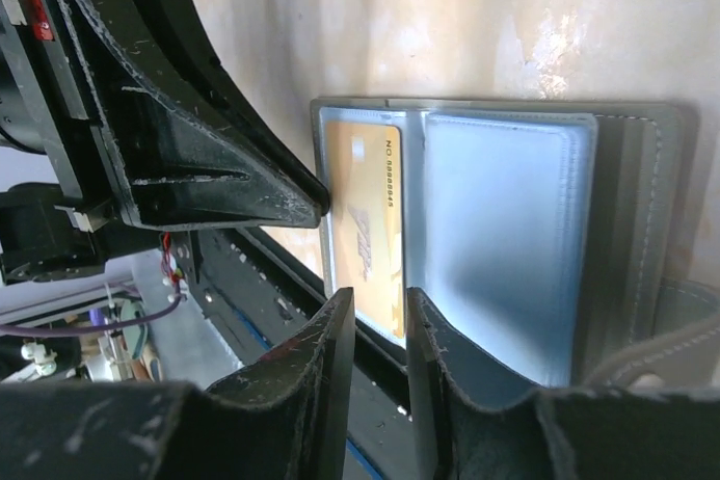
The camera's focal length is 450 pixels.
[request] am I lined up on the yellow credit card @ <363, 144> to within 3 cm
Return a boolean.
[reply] True
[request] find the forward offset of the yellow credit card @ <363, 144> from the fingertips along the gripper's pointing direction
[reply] 60 mm.
